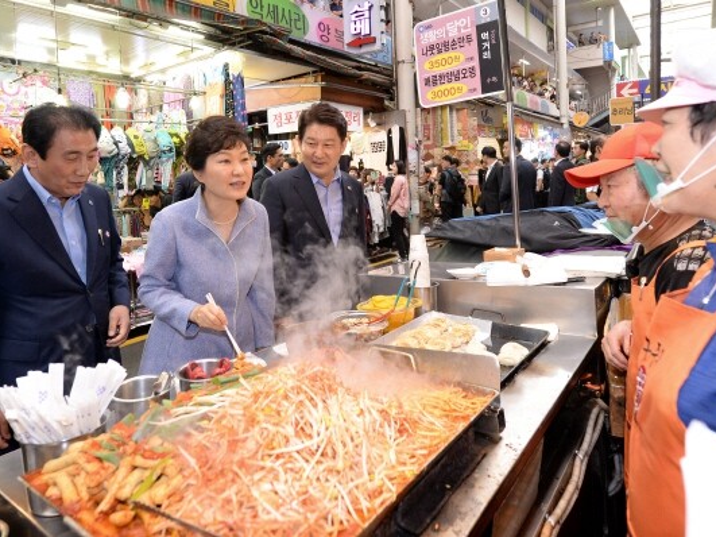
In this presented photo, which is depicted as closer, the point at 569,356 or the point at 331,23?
the point at 569,356

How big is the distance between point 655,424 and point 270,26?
30.4 ft

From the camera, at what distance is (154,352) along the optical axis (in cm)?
255

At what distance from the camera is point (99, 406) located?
4.77 ft

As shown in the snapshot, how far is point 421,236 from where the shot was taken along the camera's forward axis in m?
3.06

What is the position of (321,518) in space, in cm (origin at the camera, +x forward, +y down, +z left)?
(118, 57, 8)

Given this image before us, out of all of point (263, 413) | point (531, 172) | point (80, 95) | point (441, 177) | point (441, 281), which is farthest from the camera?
point (441, 177)

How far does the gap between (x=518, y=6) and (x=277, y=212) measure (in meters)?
21.6

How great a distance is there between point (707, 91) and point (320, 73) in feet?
35.8

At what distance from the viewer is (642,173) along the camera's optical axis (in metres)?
2.27

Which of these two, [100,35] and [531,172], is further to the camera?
[531,172]

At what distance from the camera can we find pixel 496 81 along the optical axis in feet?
15.5

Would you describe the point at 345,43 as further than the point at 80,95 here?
Yes

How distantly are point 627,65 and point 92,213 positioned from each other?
3977cm

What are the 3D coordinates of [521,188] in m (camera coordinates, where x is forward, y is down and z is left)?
(10.66, -1.63, -3.32)

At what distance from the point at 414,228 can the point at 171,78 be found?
594cm

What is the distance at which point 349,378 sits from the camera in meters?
1.89

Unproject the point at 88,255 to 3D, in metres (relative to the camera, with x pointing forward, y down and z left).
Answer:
(2.60, -0.06, 1.37)

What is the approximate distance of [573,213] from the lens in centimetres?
521

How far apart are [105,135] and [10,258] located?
19.4 ft

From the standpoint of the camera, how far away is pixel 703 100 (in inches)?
48.1

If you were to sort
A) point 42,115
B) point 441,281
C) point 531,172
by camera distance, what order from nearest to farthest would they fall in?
point 42,115 → point 441,281 → point 531,172

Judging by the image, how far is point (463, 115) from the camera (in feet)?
58.2
